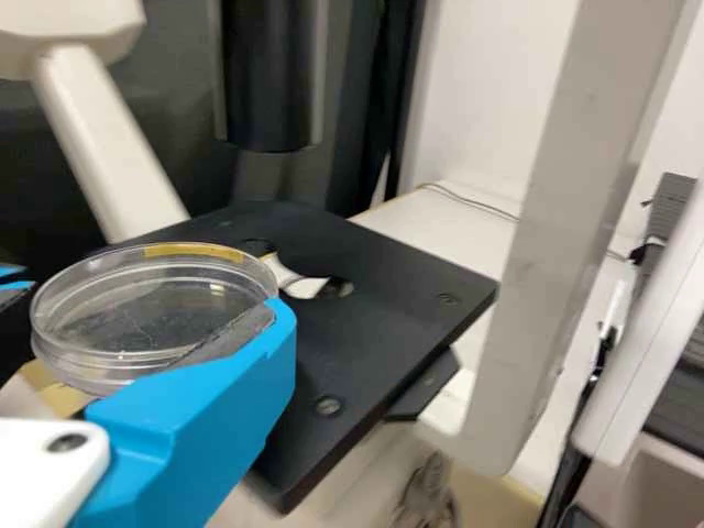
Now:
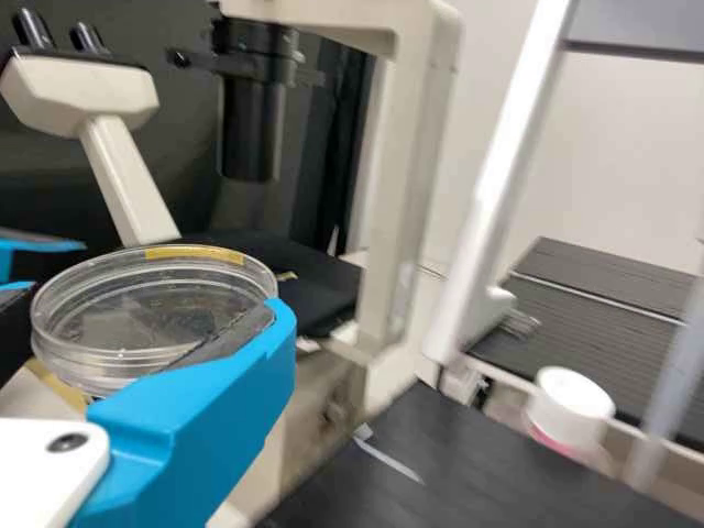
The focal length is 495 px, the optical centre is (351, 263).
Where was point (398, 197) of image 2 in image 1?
[580, 210]
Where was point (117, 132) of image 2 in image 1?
[83, 69]
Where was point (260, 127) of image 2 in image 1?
[285, 58]
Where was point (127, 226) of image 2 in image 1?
[108, 209]
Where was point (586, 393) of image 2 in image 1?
out of view
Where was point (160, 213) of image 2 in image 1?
[154, 187]
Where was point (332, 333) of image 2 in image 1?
[423, 415]
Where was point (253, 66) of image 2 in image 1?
out of view
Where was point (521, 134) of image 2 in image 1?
out of view
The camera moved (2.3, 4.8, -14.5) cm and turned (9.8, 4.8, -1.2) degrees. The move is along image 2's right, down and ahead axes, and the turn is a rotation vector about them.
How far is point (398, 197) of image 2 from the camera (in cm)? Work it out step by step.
In image 1: (580, 210)
Lens distortion: small
Corrected for the turn = (580, 210) rotated by (-9.8, -4.8, 1.2) degrees = (531, 300)
Disparity in x = 531 - 398 = 133 px
Pixels from centre = 531 - 351 = 180 px
Depth = (focal length * move right - pixels from centre * move ahead) / disparity = (495 * 2.3 - 180 * (-14.5)) / 133 = (1138.5 - (-2610)) / 133 = 3748.5 / 133 = 28.2 cm
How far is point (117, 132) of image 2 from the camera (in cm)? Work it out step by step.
In image 1: (83, 69)
Lens distortion: small
Corrected for the turn = (83, 69) rotated by (-9.8, -4.8, 1.2) degrees = (46, 149)
Disparity in x = 46 - 117 = -71 px
Pixels from centre = 46 - 351 = -305 px
Depth = (focal length * move right - pixels from centre * move ahead) / disparity = (495 * 2.3 - (-305) * (-14.5)) / (-71) = (1138.5 - 4422.5) / (-71) = -3284 / (-71) = 46.3 cm
